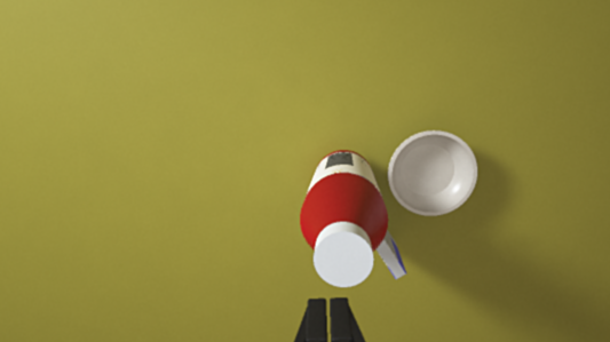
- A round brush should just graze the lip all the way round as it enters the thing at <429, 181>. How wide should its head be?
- 0.075 metres.
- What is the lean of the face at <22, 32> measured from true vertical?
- 90 degrees.
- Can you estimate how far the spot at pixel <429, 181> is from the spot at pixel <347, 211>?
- 0.166 metres.
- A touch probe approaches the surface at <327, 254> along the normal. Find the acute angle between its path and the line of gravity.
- 0 degrees.
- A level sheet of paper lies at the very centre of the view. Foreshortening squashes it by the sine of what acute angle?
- 76 degrees.
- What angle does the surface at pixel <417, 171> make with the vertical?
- 90 degrees.
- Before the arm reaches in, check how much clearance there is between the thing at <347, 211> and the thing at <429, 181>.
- 0.013 metres.
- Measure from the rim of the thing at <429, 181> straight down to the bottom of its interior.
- 0.018 metres.
